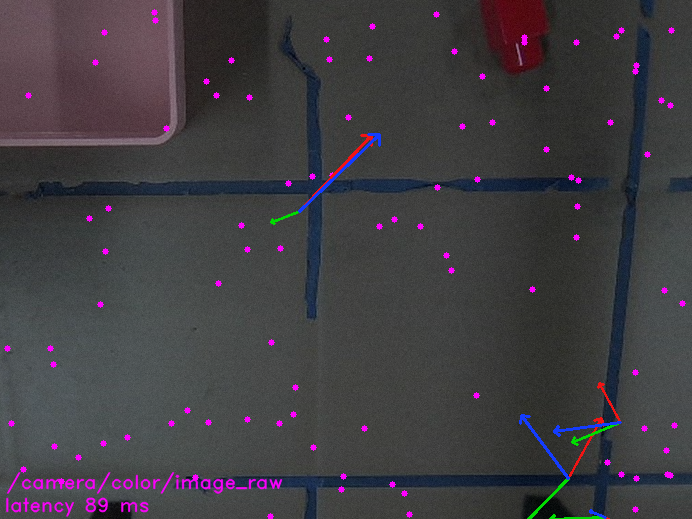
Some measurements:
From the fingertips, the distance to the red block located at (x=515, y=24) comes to 38.2 cm.
